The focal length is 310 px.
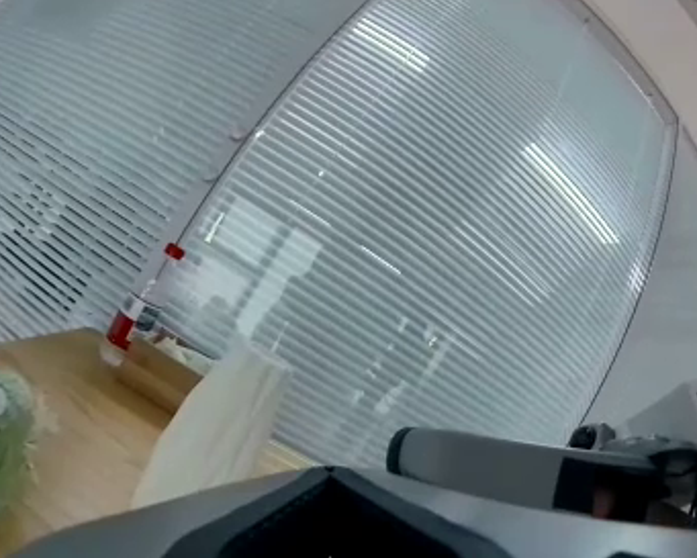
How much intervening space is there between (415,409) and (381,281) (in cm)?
28.9

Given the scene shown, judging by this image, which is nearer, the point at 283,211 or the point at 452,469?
the point at 452,469

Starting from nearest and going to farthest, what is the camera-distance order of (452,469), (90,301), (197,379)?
(452,469)
(197,379)
(90,301)

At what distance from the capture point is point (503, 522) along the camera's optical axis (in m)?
0.06

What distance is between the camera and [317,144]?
605mm

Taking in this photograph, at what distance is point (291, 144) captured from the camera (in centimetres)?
59.5

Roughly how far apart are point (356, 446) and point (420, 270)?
39.8 cm

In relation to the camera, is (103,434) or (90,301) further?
(90,301)

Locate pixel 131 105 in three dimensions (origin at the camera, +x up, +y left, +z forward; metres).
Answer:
(0.378, 0.439, 0.526)

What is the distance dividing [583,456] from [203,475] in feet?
0.71

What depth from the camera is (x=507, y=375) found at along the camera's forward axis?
665 mm

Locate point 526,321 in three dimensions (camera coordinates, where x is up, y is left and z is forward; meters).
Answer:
(-0.093, -0.424, 0.678)

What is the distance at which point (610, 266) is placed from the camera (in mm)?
742

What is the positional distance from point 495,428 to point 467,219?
0.50 metres

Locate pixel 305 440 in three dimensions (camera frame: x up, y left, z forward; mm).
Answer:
(-334, 87, 578)

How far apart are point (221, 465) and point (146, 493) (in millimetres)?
72

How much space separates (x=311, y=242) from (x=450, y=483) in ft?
1.74

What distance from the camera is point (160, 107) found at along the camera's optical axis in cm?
53.7

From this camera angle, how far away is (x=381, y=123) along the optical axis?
630 millimetres

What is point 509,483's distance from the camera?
3.60 inches

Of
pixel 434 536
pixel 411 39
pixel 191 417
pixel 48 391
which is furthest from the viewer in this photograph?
pixel 411 39

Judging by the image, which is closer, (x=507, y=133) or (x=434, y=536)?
(x=434, y=536)

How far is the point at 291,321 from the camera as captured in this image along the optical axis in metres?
0.58
